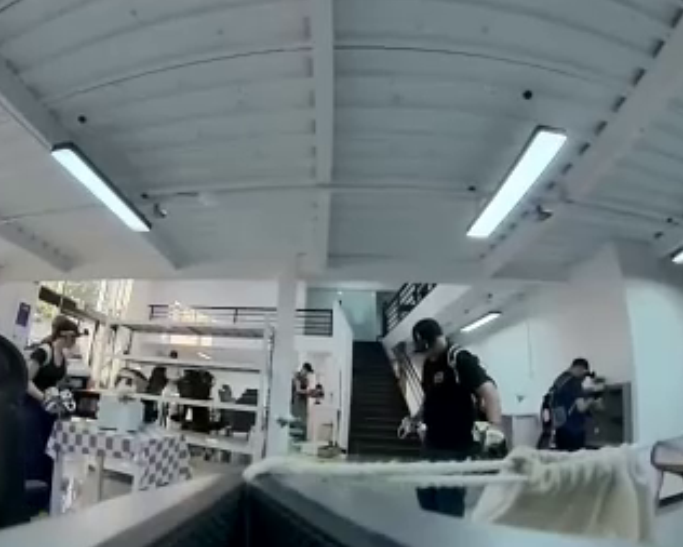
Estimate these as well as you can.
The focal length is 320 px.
[request] is the surface at x=16, y=212 closer than 6 m to the camera
[reply] Yes
[request] The surface at x=359, y=256 and the surface at x=124, y=35: distance (m)?
[reply] 3.31
[request] how far away is the surface at x=454, y=44 from the surface at x=16, y=212
(in m)
[reply] 4.38
[request] the camera and the surface at x=359, y=256 less than 6.3 m apart?
[reply] Yes
[request] Figure out whether the surface at x=515, y=305 or the surface at x=454, y=44 is nearer the camera.
[reply] surface at x=454, y=44
[request] distance from camera to the surface at x=513, y=171 (m)?
[reply] 2.08
